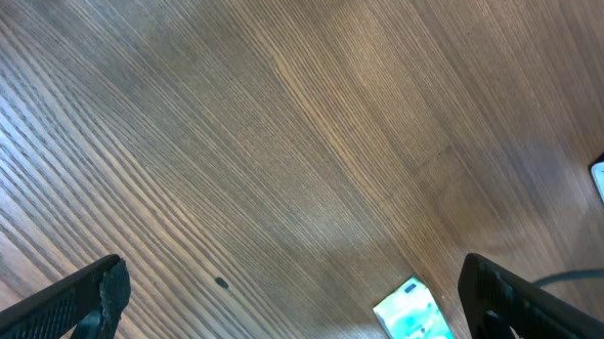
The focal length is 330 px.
(1) How far must you still advance to be level with the teal packet at <408, 313>? Give it in inches.
Solution: about 5.6in
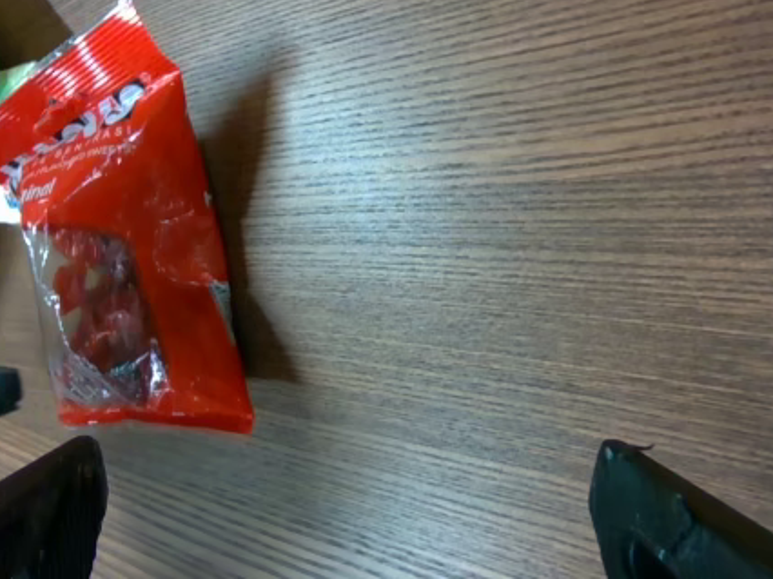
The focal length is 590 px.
(2) How far must you still advance to be level with the packet at <86, 142>? Give it in inches.
Solution: about 5.2in
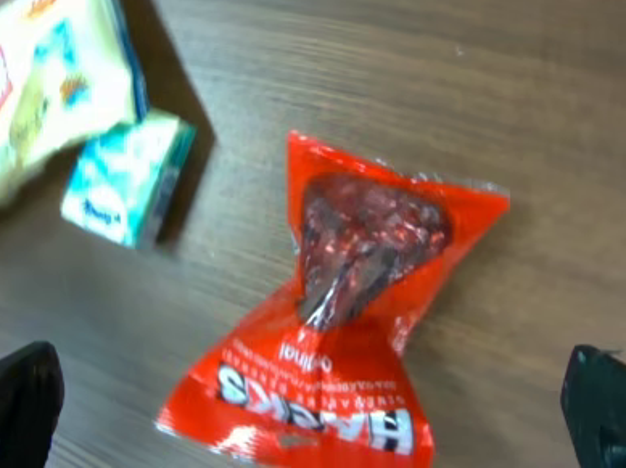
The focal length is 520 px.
(3) How far must you still advance to be level with the packet at <32, 84>? Give it in inches.
Solution: about 8.2in
